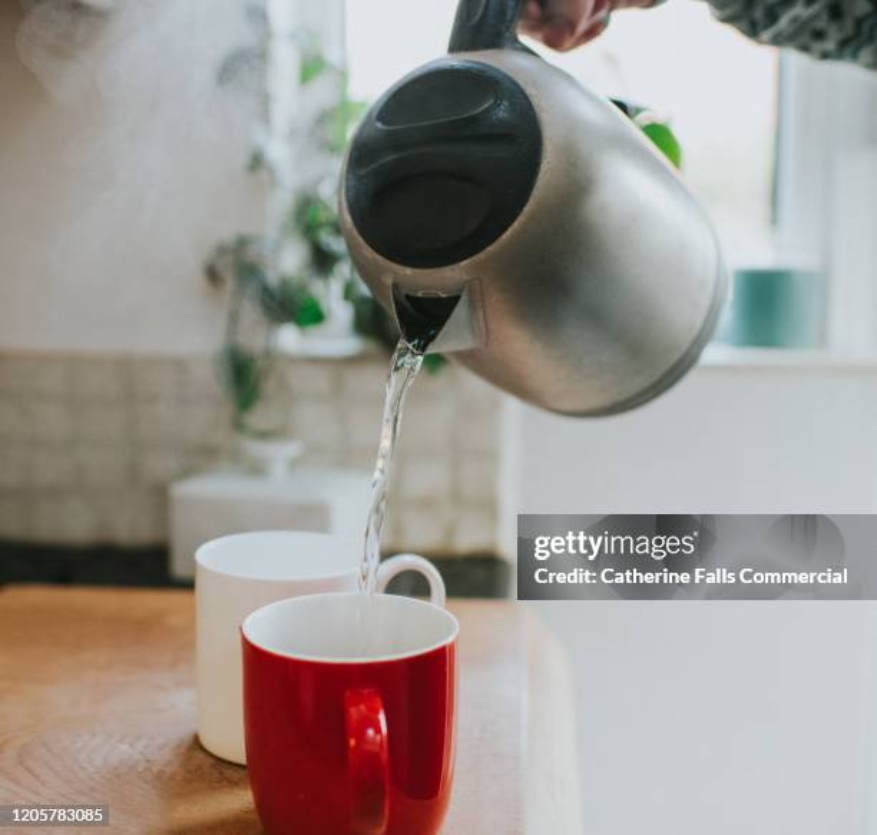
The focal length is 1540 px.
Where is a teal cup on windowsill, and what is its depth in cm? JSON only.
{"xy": [774, 308], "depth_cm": 137.7}
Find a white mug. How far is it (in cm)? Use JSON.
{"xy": [252, 589], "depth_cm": 75.5}
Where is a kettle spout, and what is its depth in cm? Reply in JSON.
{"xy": [440, 320], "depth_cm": 74.9}
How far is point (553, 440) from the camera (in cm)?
130.9
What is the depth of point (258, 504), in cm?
118.9
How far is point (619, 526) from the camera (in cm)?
91.7
